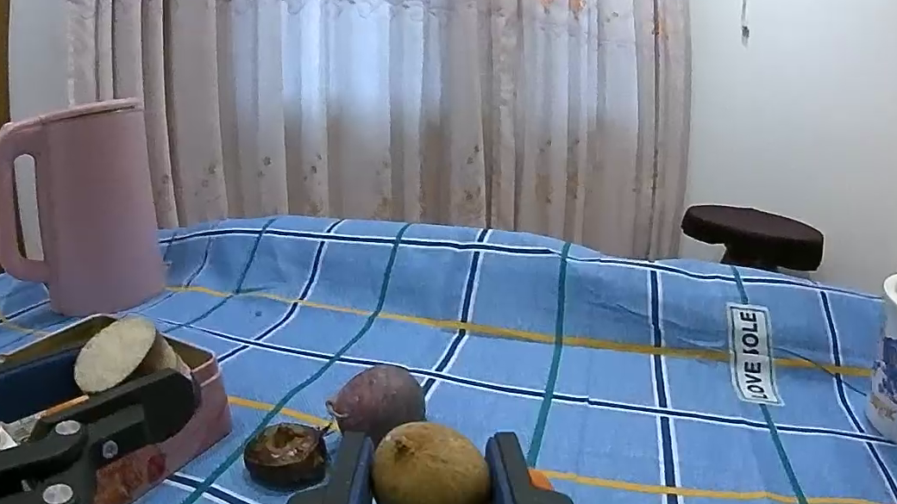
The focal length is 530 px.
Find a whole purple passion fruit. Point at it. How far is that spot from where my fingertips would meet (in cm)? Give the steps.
Where the fingertips would meet: at (428, 457), depth ~ 12.9 cm
Whole purple passion fruit: at (380, 397), depth ~ 26.2 cm
Ahead = object depth - fingertip depth = 26.2 - 12.9 = 13.3 cm
Right of the fingertips ~ -2.3 cm
Down from the fingertips ~ 0.7 cm
Total distance = sqrt(ahead**2 + right**2 + down**2) = sqrt(13.3**2 + (-2.3)**2 + 0.7**2) = 13.5 cm
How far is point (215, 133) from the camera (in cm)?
105.6
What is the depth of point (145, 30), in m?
0.883
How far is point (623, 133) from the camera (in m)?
1.932
